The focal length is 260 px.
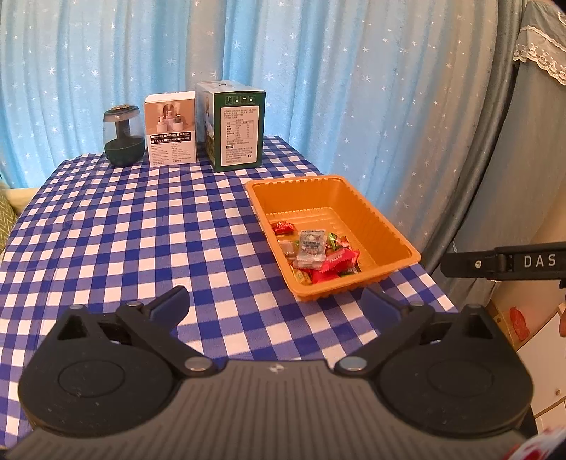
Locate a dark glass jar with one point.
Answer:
(123,136)

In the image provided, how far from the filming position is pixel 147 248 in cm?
41.7

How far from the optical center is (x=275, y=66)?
30.66 inches

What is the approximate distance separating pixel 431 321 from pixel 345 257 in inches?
10.98

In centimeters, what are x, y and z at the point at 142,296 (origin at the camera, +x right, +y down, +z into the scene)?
(-19.5, 10.7, 33.9)

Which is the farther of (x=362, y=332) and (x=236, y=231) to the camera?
(x=236, y=231)

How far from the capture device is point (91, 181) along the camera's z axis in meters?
0.574

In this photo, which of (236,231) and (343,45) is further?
(343,45)

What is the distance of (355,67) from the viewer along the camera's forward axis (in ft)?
2.664

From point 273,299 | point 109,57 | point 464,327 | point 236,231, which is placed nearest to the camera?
point 464,327

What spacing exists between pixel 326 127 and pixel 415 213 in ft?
2.234

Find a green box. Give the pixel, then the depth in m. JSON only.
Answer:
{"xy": [235, 131], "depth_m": 0.606}

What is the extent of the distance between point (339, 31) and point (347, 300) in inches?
34.59

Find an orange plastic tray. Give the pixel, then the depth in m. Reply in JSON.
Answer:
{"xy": [300, 197], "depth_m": 0.537}

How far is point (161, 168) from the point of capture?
25.53 inches

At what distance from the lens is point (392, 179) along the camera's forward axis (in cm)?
116.3

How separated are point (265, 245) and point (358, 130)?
2.384 ft

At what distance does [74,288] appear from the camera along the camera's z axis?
1.057ft

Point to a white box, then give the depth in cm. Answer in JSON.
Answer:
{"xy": [171, 131], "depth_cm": 62.4}

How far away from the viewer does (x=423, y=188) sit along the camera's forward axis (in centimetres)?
116.4

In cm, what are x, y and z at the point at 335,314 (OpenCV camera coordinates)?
(8.4, 12.7, 35.0)
